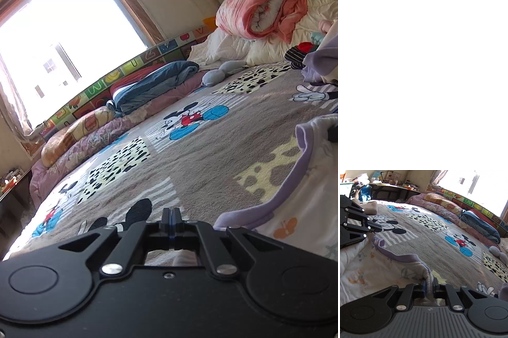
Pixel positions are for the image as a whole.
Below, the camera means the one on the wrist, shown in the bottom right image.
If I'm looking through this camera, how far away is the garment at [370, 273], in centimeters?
Roughly 15.8 centimeters from the viewpoint.

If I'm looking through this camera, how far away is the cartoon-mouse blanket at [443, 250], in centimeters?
Roughly 39.7 centimeters from the viewpoint.

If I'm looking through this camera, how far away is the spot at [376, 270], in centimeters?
Roughly 16.2 centimeters from the viewpoint.

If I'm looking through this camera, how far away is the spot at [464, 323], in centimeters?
Roughly 3.9 centimeters from the viewpoint.

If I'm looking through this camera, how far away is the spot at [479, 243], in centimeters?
Roughly 79.2 centimeters from the viewpoint.

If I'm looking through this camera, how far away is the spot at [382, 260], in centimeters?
Roughly 16.5 centimeters from the viewpoint.

